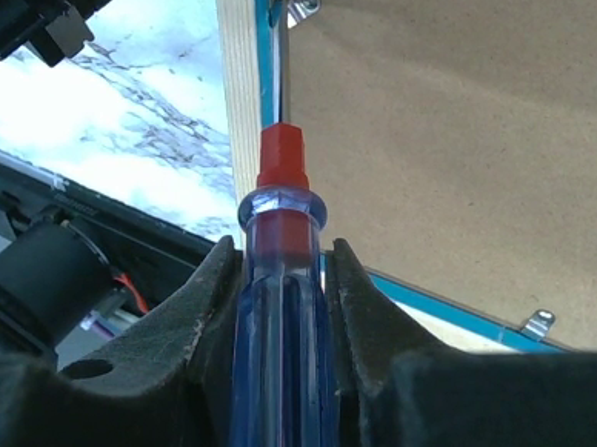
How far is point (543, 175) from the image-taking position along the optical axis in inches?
7.31

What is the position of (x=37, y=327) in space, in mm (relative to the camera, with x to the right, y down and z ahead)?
(-142, 56, 337)

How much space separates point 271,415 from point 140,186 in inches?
9.50

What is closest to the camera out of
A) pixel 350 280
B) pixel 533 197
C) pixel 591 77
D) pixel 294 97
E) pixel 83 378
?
pixel 83 378

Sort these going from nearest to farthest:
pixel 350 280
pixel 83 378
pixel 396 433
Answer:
pixel 396 433 < pixel 83 378 < pixel 350 280

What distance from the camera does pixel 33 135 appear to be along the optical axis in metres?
0.35

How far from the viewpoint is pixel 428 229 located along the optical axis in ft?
0.74

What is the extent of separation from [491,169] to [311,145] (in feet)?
0.23

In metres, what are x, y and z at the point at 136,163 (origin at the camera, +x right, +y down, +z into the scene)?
(-0.084, -0.031, 0.313)

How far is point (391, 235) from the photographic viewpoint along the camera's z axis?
0.784 ft

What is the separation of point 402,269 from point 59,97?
0.19 meters

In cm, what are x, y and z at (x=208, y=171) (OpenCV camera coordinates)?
(-4.2, -2.5, 28.6)

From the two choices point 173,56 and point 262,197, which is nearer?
point 262,197

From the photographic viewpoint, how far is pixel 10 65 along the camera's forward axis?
12.26 inches

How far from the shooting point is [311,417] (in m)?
0.10

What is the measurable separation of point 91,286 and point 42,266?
0.03 m

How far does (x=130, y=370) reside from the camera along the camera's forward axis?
72 millimetres

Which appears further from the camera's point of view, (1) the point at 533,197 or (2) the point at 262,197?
(1) the point at 533,197

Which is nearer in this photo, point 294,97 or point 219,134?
point 294,97

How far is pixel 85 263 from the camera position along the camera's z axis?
1.180ft

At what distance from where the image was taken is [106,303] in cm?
40.0

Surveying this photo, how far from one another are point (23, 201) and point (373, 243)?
24.8 centimetres

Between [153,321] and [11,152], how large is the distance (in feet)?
1.06
